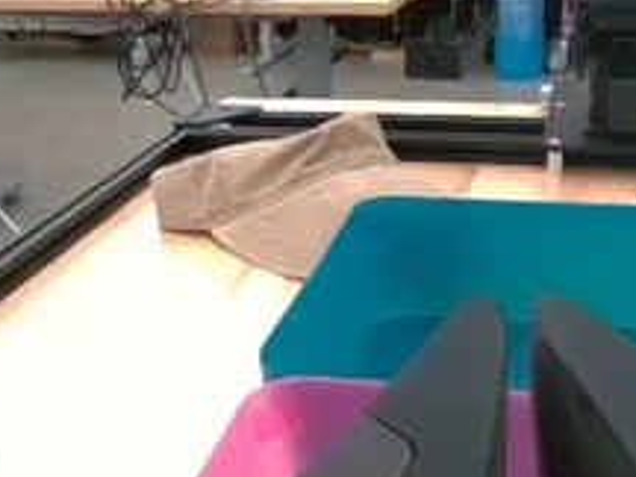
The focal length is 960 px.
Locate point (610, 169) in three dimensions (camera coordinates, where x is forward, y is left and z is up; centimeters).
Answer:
(73.4, -23.3, 5.5)

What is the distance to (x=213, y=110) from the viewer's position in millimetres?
910

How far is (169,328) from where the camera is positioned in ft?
1.815

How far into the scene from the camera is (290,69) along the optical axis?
112.80 inches

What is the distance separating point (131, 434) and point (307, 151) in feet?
0.898

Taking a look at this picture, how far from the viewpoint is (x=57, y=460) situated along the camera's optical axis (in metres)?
0.445

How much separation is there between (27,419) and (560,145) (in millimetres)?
446

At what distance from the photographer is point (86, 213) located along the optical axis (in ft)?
2.290

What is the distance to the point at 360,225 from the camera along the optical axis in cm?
51.8

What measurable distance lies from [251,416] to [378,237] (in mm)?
224

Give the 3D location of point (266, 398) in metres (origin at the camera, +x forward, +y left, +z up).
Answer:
(0.322, 0.016, -0.052)

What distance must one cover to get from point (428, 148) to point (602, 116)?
0.475 feet

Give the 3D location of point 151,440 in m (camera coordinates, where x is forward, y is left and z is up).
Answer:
(0.454, 0.074, -0.091)

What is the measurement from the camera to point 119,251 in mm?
661

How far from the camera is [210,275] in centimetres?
61.7

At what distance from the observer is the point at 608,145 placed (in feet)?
2.407

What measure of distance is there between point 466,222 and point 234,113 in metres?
0.418
